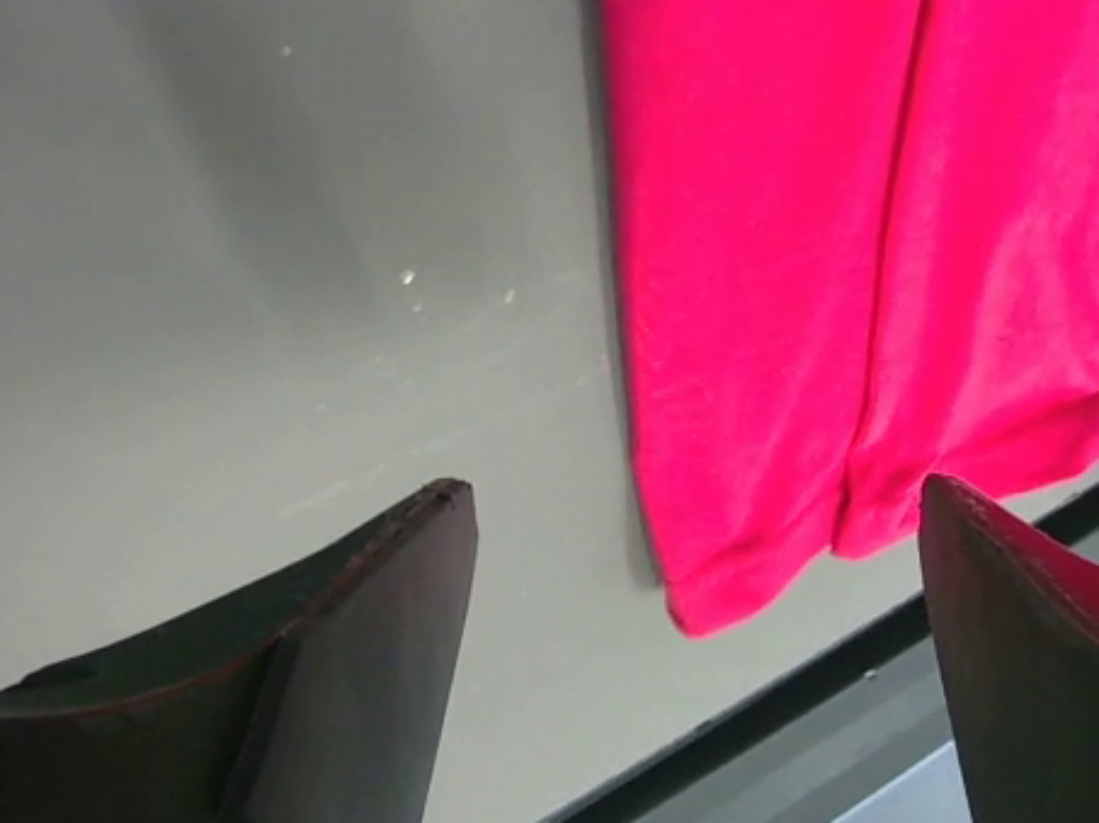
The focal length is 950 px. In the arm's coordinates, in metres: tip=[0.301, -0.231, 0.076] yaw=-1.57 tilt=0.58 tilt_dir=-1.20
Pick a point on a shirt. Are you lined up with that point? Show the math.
Shirt: at (869, 159)
Going straight down, the gripper lands at: (537, 311)
Offset right in the image ≈ 0.078 m
Offset up in the image ≈ 0.016 m
Image right, in the arm's axes = (cos(yaw), sin(yaw)) = (cos(-1.57), sin(-1.57)) = (0.001, -1.000)
Image up, in the arm's axes = (-sin(yaw), cos(yaw)) = (1.000, 0.001)
Move = offset right * image right + offset up * image up = 0.078 * (0.001, -1.000) + 0.016 * (1.000, 0.001) = (0.016, -0.078) m
Goal = tip + move = (0.301, -0.231) + (0.016, -0.078) = (0.317, -0.309) m
Distance to move = sqrt(0.016^2 + (-0.078)^2) = 0.080 m
Lined up (within 0.02 m)? 0.080 >= 0.02, so no
